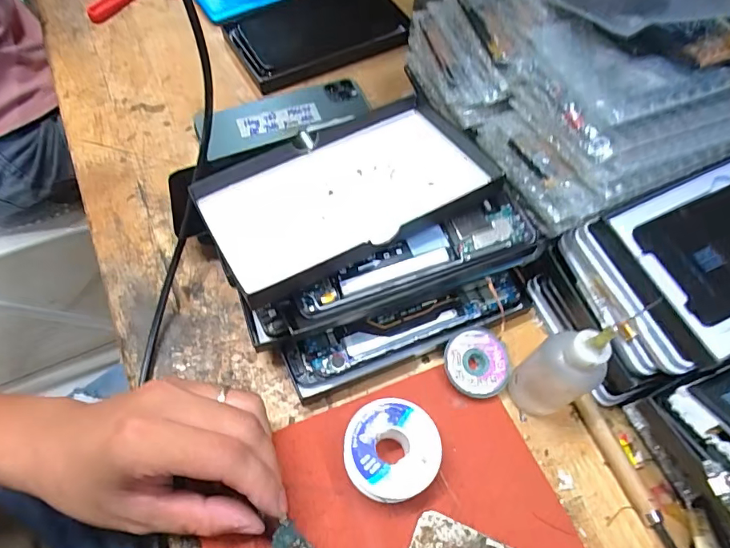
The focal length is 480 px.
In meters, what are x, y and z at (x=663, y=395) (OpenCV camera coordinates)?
(0.163, 0.067, 0.267)

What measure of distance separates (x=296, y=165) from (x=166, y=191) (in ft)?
0.439

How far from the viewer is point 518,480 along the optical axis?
11.56 inches

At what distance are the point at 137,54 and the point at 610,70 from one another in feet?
1.396

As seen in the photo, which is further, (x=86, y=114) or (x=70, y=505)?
(x=86, y=114)

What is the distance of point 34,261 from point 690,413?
48.14 inches

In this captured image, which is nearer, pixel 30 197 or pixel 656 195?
pixel 656 195

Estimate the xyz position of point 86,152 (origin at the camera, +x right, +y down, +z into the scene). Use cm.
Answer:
(-24.1, -10.5, 41.0)

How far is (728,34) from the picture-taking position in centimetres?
25.9

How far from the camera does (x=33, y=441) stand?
0.824 ft

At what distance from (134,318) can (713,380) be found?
0.364 metres

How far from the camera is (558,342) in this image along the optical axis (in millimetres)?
276

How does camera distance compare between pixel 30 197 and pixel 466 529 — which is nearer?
pixel 466 529

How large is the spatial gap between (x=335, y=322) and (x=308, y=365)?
4.3cm

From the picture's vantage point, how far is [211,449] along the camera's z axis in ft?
0.754

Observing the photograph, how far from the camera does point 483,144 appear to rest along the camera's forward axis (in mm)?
330

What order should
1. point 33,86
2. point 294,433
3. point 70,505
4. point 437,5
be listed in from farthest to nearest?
1. point 33,86
2. point 437,5
3. point 294,433
4. point 70,505

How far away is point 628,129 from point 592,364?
0.125m

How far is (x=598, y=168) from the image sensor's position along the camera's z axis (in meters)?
0.275

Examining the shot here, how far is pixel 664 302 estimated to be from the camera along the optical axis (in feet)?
0.894

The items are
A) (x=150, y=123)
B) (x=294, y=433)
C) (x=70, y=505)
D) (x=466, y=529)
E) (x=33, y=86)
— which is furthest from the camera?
(x=33, y=86)

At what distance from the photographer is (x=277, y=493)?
0.809 feet

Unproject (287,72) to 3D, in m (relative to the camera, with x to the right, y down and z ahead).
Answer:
(-0.073, -0.188, 0.454)
